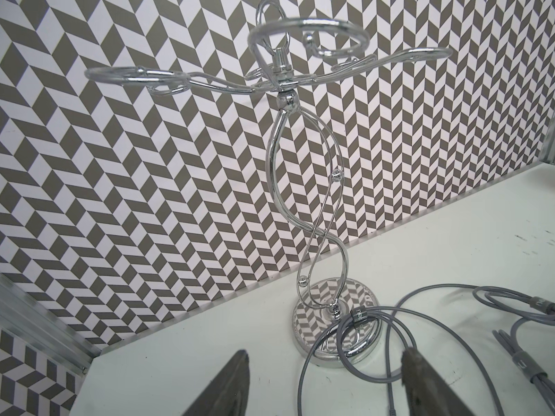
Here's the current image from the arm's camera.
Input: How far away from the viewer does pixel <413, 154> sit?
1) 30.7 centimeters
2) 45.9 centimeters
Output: 2
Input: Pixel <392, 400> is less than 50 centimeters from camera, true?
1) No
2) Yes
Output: 2
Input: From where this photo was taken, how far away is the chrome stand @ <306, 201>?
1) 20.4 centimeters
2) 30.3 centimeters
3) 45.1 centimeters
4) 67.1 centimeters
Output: 3
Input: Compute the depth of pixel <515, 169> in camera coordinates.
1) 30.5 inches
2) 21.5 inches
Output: 2
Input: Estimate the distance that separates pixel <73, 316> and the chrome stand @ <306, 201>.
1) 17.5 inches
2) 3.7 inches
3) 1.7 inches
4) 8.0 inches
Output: 1
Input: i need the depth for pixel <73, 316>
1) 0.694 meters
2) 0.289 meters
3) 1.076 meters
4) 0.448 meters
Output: 4
